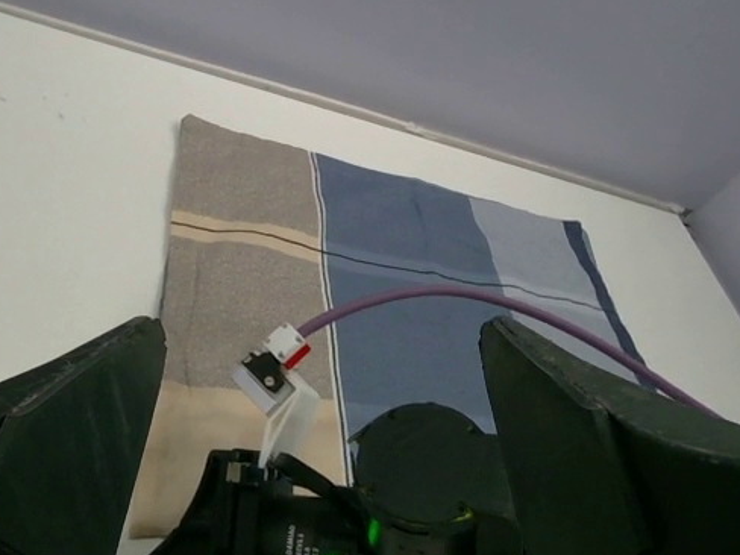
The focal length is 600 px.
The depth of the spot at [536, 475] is 0.114 m.
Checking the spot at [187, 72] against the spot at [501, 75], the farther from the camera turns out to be the spot at [501, 75].
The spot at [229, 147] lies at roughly 0.597 m from the camera.
